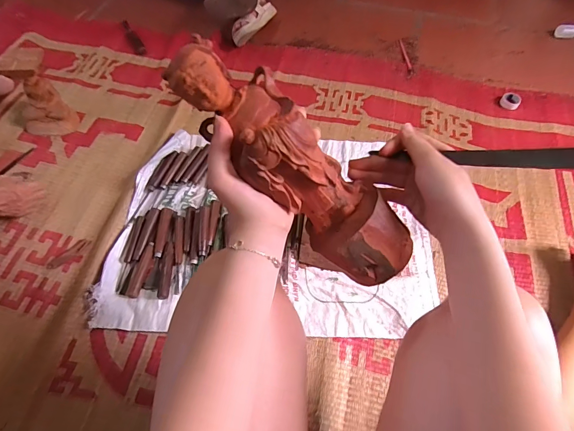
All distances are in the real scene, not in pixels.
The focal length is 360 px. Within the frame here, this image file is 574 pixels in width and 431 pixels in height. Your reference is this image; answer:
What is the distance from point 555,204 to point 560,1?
844 millimetres

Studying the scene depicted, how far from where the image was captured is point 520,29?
44.19 inches

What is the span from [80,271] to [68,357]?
0.546 ft

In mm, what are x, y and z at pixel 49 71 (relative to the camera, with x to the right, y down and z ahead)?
(-678, -411, 1013)

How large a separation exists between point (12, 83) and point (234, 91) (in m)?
0.99

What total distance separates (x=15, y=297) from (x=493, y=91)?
1.23 metres

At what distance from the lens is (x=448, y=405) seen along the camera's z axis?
303mm

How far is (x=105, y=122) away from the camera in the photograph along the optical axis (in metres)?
0.93

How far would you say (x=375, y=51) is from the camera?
1.07 meters

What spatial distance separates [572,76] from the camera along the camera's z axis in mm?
1018

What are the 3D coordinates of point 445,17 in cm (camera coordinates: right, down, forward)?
(50.6, -63.0, 113.3)

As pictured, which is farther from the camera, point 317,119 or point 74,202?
point 317,119

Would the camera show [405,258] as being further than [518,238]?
No

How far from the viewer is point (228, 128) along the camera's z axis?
28.8 centimetres

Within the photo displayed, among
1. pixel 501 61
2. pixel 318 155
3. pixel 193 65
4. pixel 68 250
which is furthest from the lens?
pixel 501 61

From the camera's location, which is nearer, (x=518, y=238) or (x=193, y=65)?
(x=193, y=65)

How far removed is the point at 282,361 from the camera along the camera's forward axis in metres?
0.36

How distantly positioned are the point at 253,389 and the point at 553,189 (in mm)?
857

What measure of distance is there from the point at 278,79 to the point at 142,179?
46.0cm

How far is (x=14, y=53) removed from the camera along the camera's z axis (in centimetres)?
79.8

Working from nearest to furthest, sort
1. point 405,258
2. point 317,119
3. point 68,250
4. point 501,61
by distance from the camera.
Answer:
1. point 405,258
2. point 68,250
3. point 317,119
4. point 501,61

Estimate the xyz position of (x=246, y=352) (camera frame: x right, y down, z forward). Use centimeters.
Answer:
(-3.6, 12.0, 31.0)

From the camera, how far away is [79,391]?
616 millimetres
